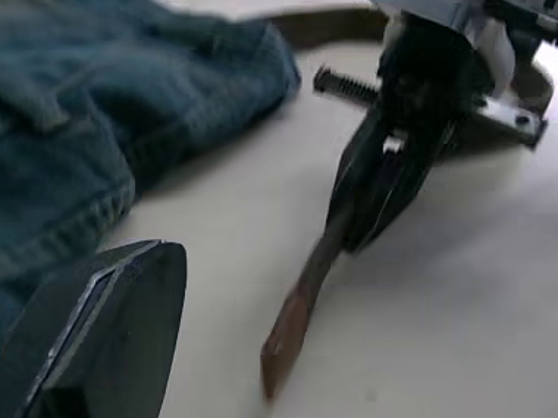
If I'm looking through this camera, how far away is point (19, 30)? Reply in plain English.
About 37.8 cm from the camera.

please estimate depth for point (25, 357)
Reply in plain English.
6.3 cm, roughly.

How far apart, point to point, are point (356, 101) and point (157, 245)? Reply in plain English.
The distance is about 22.7 cm.

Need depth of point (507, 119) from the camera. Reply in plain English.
Maybe 29.1 cm.

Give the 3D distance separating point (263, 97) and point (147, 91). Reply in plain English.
Somewhere around 8.1 cm.

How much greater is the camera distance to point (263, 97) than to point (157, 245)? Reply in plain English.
That's about 26.1 cm.

